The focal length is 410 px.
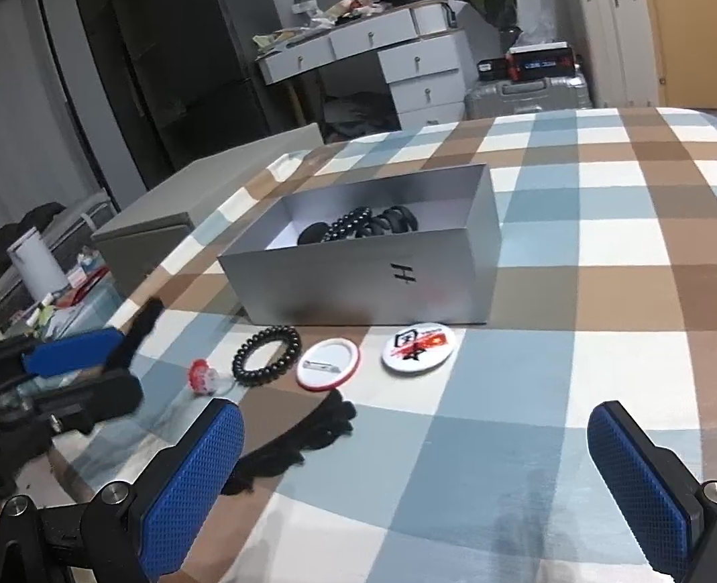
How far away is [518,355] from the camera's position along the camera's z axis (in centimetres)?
20.5

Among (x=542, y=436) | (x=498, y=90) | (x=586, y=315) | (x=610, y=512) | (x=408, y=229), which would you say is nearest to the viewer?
(x=610, y=512)

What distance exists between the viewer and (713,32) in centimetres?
117.8

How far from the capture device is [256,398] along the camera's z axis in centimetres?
24.9

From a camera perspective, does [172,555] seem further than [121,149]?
No

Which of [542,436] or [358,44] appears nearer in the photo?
[542,436]

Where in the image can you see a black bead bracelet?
[266, 347]

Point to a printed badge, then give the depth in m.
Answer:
[417, 347], 0.227 m

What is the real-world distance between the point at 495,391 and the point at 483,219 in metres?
0.104

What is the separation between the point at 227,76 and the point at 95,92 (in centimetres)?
135.7

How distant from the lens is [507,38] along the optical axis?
62.72 inches

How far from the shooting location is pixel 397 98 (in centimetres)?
171.1

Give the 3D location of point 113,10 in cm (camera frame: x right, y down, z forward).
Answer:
(-169.0, -177.7, 188.0)

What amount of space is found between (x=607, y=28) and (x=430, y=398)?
5.421ft

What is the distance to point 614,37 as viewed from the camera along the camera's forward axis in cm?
113.0

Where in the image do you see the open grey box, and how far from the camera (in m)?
[367,287], 0.249 m

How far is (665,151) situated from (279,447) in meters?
0.449

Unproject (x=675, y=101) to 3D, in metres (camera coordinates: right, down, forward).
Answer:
(1.622, -1.010, 1.519)

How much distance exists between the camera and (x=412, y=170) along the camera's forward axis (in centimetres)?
49.3

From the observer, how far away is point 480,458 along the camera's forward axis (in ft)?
0.543

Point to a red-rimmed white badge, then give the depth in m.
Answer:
(330, 364), 0.248 m
